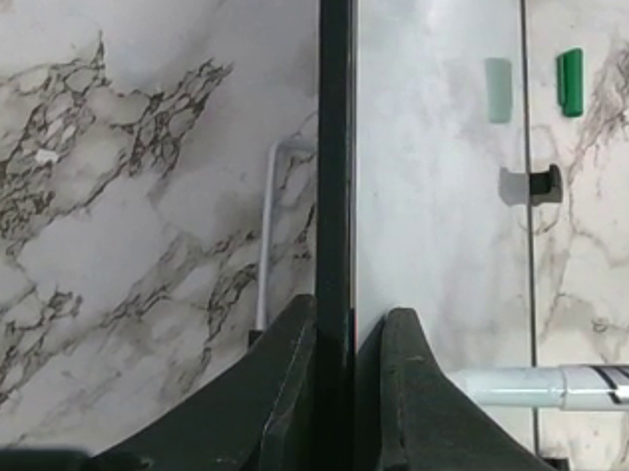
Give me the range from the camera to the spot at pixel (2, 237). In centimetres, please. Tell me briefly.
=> Roughly 30.1 centimeters.
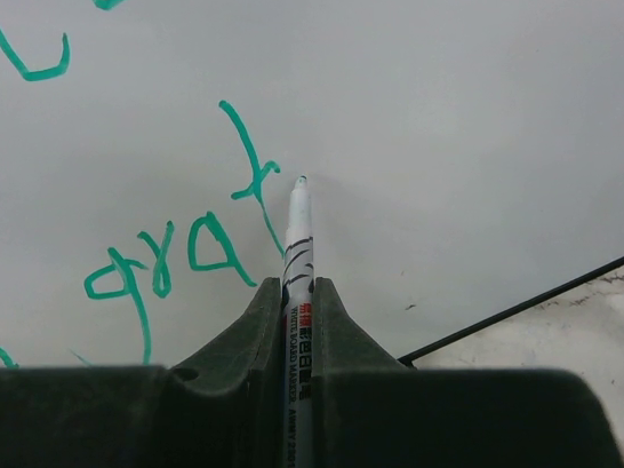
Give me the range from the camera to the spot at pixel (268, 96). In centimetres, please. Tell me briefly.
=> Roughly 17.1 centimeters.
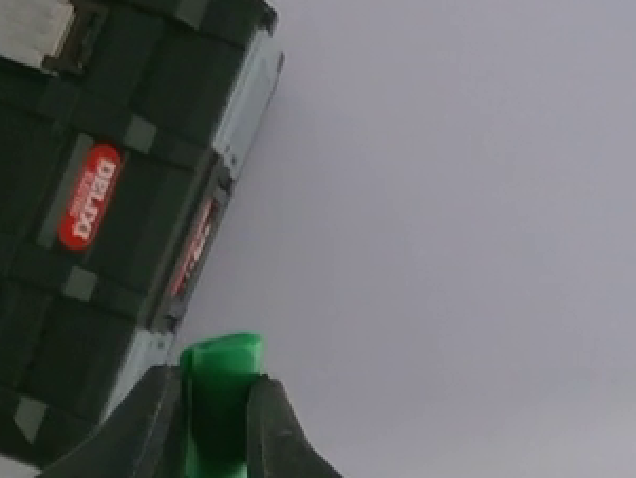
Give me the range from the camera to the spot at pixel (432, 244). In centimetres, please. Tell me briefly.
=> Roughly 80.4 centimeters.
